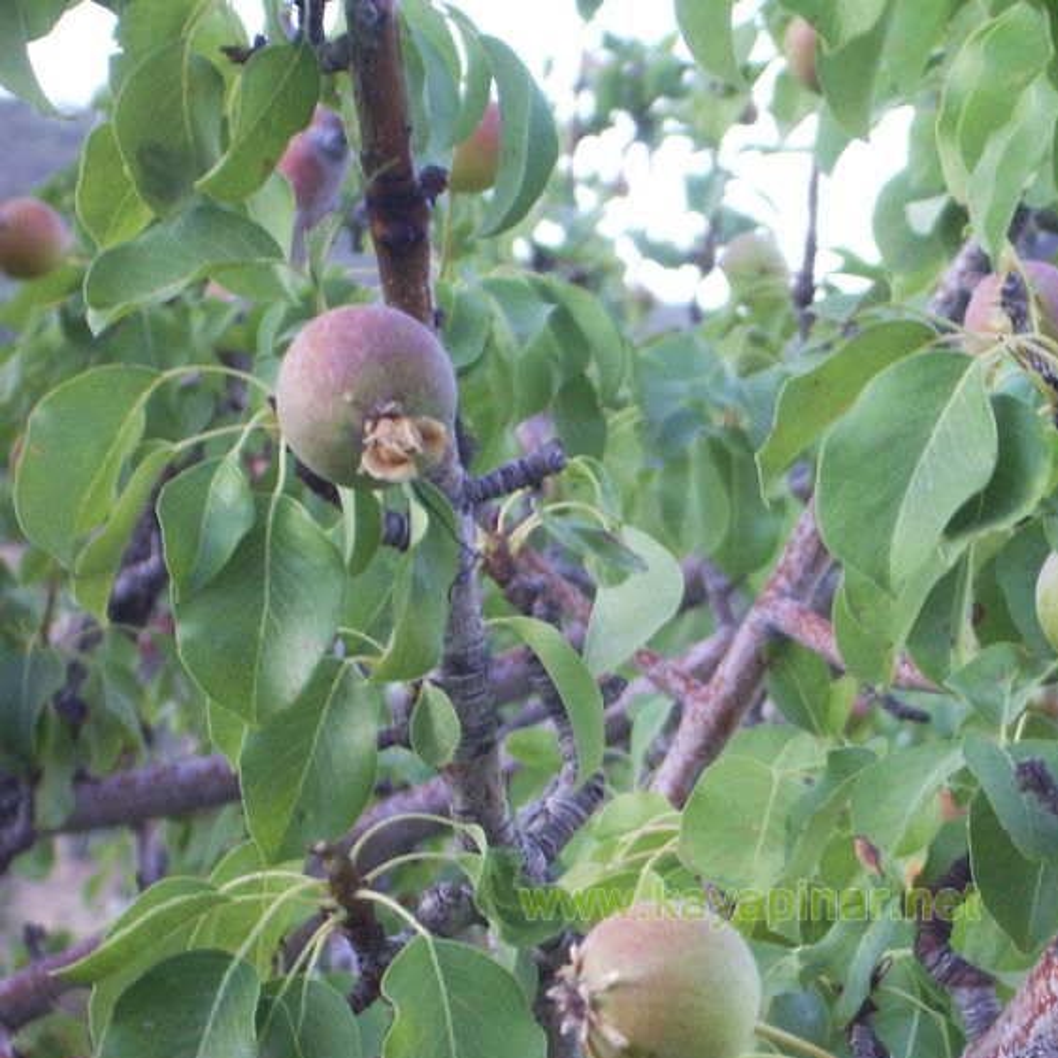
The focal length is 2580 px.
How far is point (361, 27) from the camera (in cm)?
57.6
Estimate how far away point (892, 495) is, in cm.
55.9
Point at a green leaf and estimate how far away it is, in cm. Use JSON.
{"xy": [904, 464], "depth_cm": 56.0}
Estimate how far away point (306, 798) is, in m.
0.630
